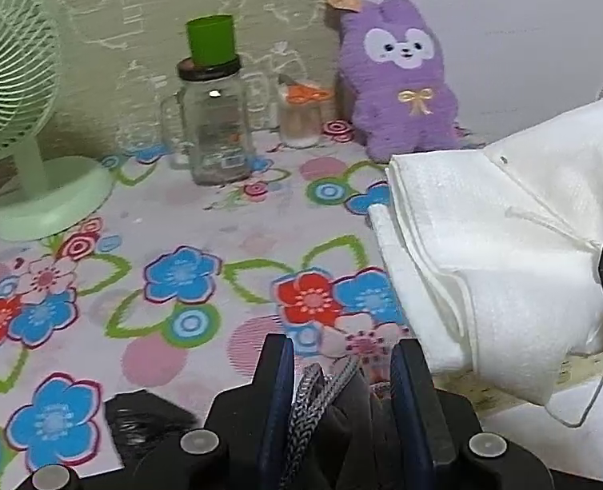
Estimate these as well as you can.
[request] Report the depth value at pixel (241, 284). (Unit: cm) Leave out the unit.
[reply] 42.4
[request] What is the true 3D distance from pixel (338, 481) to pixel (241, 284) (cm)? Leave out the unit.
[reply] 33.9
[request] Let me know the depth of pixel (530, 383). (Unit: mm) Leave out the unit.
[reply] 111
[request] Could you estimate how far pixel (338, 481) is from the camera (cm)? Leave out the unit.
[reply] 9.1
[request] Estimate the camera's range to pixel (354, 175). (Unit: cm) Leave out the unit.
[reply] 56.1
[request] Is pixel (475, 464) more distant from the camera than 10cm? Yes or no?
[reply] No.
